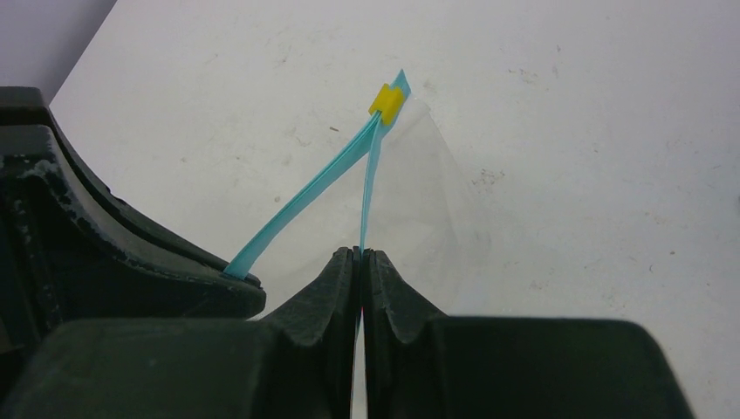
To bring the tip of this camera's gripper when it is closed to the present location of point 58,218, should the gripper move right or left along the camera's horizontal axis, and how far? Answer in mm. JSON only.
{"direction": "left", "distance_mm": 76}

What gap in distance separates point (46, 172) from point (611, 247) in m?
0.461

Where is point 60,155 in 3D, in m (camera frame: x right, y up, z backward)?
(-0.079, 0.014, -0.096)

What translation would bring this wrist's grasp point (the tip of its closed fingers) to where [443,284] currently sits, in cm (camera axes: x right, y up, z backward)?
(8.4, -6.1, -24.9)

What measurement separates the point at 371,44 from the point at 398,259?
0.286m

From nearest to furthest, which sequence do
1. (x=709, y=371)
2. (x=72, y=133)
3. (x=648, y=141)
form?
1. (x=709, y=371)
2. (x=648, y=141)
3. (x=72, y=133)

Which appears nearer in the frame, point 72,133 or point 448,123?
point 448,123

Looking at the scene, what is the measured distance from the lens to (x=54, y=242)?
97 millimetres

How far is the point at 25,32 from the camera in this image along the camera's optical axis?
490 millimetres

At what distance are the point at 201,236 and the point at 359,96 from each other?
0.257 metres

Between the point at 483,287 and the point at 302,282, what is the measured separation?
0.643 ft

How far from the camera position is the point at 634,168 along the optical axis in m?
0.419

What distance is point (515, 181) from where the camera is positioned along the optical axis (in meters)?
0.428

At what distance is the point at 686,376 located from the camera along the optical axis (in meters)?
0.362

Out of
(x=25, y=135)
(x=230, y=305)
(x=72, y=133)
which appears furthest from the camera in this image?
(x=72, y=133)

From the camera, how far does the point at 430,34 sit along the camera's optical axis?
490 millimetres

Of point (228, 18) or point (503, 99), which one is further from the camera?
point (228, 18)

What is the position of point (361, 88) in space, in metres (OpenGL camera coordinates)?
(-0.007, 0.152, -0.478)

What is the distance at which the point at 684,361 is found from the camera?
0.365 m

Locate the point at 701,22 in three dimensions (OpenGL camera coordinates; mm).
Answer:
(410, 229, -459)

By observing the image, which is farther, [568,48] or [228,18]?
[228,18]

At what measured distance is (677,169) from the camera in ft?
1.360

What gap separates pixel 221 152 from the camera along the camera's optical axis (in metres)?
0.473

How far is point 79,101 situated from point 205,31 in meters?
0.197

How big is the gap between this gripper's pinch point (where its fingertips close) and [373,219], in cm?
26.1

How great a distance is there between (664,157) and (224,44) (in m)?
0.563

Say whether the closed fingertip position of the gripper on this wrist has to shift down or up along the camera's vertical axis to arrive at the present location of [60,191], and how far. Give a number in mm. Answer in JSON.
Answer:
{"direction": "up", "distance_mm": 22}
